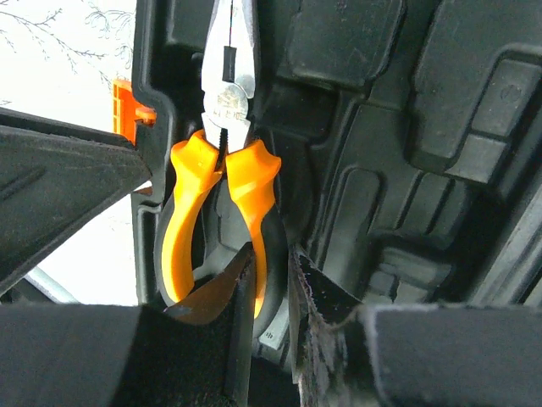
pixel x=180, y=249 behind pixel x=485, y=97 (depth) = 4.5 cm
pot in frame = No
